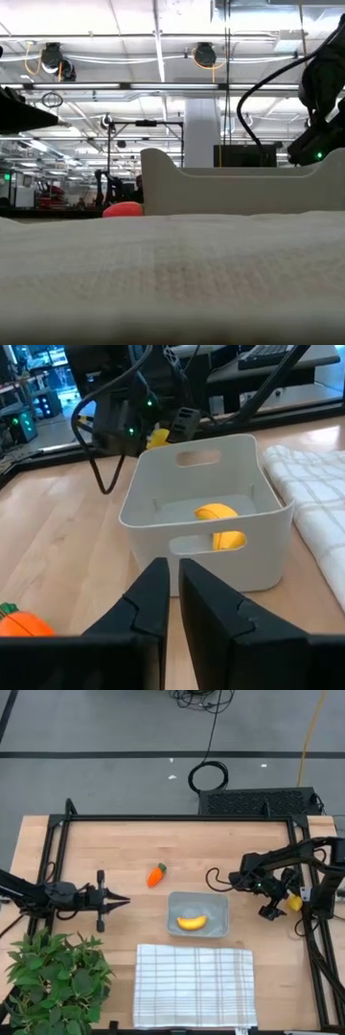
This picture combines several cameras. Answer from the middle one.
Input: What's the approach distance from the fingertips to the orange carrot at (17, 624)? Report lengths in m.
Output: 0.105 m
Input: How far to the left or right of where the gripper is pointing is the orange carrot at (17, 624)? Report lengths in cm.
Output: left: 11.3 cm
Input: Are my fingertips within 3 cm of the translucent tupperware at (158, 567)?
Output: yep
